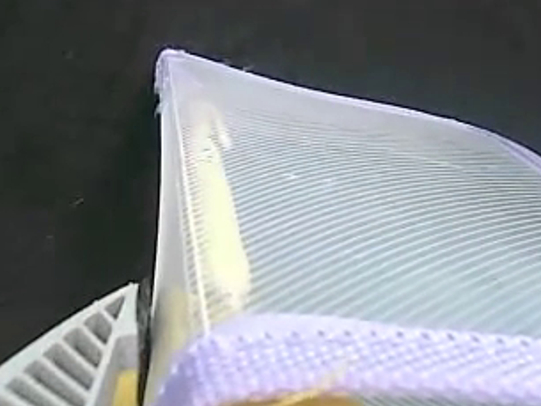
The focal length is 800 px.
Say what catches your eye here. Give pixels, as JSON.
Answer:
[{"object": "pouch", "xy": [449, 234]}]

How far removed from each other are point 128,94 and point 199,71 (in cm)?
4.2

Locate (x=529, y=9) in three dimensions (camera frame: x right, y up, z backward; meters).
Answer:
(0.119, 0.089, -0.374)

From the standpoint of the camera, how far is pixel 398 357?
0.340 ft

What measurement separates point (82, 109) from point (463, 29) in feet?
0.576

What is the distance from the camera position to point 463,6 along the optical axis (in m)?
0.360

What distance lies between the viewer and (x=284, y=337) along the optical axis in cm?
10.3

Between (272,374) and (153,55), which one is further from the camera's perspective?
(153,55)

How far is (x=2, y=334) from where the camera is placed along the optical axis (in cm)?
25.5

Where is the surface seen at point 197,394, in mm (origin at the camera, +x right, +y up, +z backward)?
(-9, -23, -100)

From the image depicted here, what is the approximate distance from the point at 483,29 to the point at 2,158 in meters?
0.217

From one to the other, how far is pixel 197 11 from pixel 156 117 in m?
0.047

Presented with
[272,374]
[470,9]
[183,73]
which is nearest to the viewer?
[272,374]

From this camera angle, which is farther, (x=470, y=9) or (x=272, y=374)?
(x=470, y=9)

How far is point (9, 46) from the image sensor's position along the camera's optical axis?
0.893 ft

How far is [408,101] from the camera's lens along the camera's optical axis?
1.107 feet

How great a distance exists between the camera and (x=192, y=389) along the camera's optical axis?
10.1 cm

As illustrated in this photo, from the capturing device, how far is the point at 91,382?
0.109 meters
